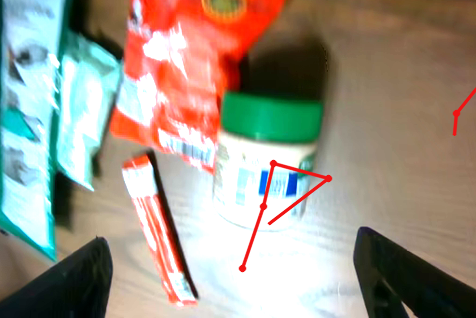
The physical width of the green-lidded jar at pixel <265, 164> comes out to 0.061 m.
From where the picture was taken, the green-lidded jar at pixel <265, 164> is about 0.177 m away.
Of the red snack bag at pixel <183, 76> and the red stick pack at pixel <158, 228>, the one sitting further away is the red stick pack.
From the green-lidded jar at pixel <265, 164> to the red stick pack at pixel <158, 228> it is 0.147 m.
